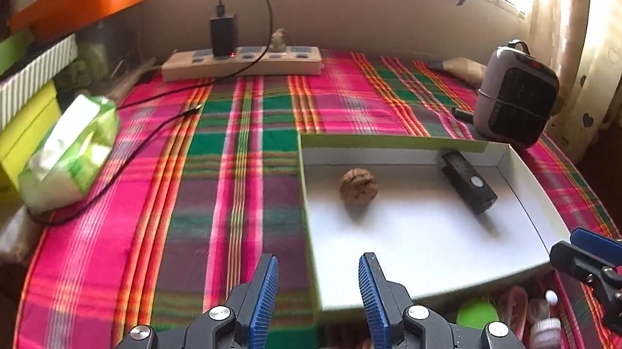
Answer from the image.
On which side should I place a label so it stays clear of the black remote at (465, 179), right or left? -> left
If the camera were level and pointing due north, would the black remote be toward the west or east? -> east
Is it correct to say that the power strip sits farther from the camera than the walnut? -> yes
